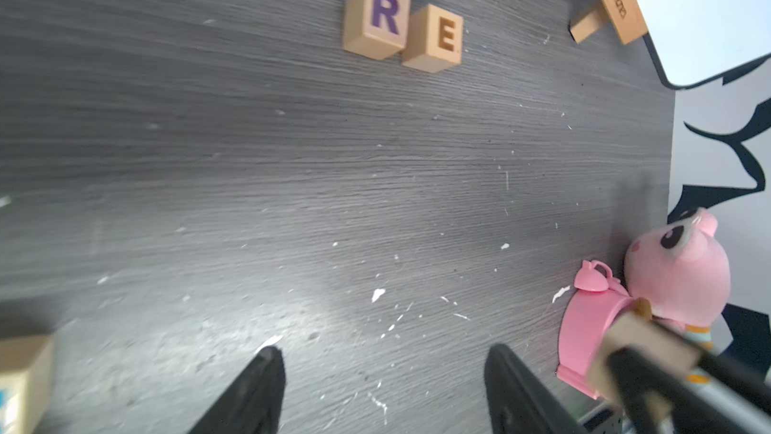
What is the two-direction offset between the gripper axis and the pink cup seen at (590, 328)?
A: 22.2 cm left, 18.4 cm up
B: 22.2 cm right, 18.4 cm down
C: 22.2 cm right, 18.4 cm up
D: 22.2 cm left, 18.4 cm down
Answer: B
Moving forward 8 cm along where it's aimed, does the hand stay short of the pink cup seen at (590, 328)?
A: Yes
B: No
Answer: A
